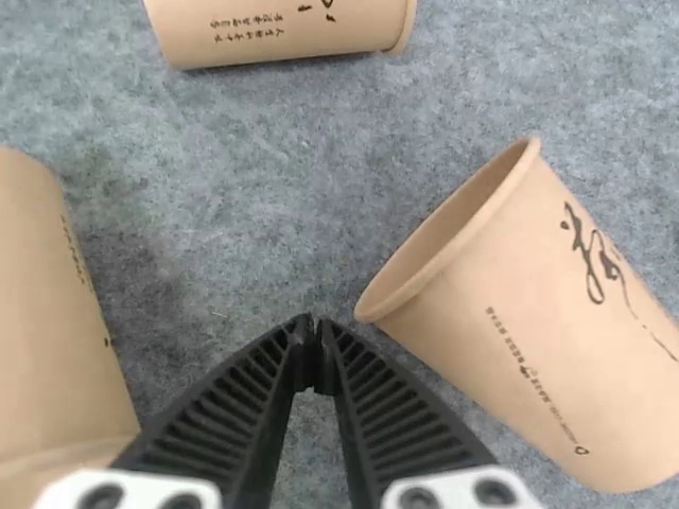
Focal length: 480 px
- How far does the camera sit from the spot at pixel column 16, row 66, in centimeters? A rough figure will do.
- 18 centimeters.
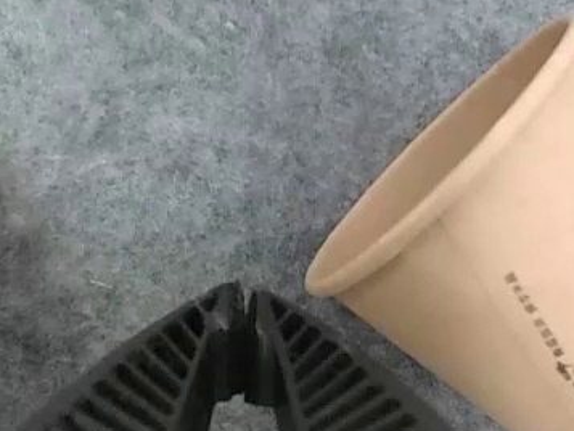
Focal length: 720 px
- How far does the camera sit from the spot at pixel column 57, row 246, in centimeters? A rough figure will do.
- 16 centimeters.
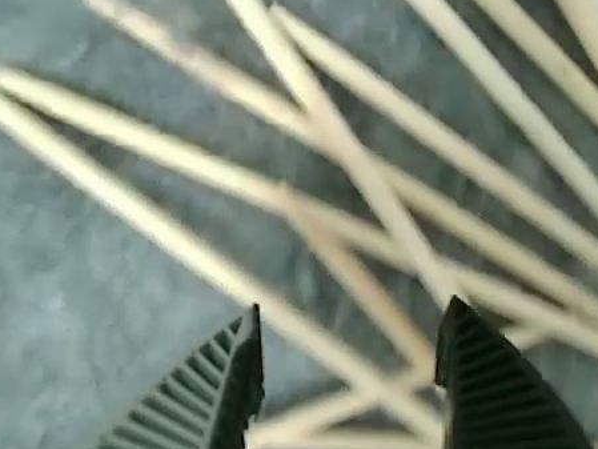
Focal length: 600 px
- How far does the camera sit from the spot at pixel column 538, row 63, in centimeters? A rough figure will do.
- 14 centimeters.
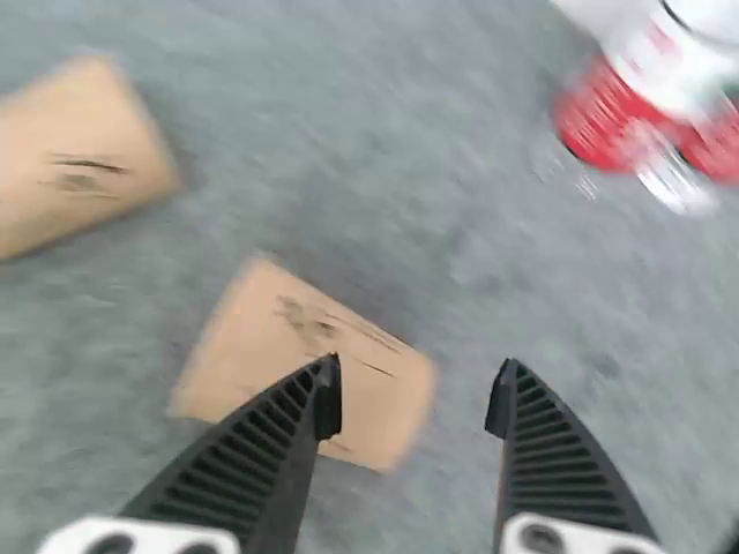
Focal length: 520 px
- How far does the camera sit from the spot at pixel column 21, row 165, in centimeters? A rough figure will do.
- 20 centimeters.
